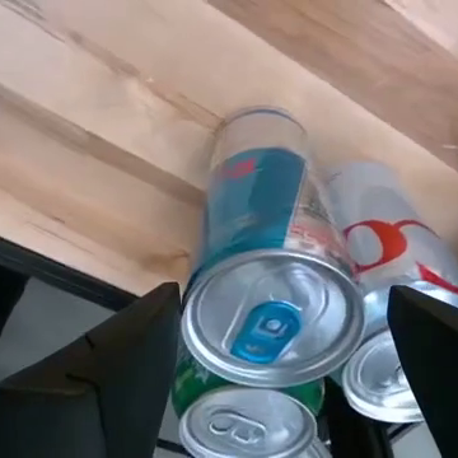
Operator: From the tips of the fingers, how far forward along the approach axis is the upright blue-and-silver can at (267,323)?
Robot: 0.010m.
